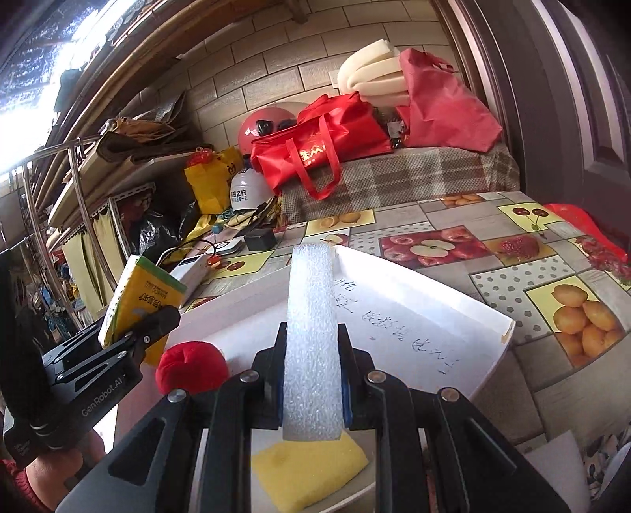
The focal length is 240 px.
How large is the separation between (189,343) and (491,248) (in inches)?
15.39

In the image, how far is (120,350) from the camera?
108 millimetres

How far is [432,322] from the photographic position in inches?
8.03

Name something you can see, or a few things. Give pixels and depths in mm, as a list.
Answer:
- fruit-print tablecloth (512, 276): 219 mm
- white foam block (312, 343): 84 mm
- yellow sponge (308, 470): 96 mm

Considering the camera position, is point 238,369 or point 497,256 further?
point 497,256

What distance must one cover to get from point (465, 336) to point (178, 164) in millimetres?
1121

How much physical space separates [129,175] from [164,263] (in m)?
0.492

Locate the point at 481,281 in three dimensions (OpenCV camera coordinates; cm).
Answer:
(19.7, 1.7, 23.5)

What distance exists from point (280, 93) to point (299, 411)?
1.115 m

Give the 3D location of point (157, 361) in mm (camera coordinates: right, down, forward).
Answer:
(-130, 79, 163)

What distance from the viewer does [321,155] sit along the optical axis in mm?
607

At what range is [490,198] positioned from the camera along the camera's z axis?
1.380 feet

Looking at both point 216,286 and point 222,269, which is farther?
point 222,269

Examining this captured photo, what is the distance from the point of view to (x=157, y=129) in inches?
29.56

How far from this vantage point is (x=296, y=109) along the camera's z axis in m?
0.759

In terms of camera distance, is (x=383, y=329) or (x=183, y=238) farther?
(x=183, y=238)

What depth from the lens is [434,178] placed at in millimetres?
571

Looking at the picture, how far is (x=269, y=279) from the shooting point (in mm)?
302
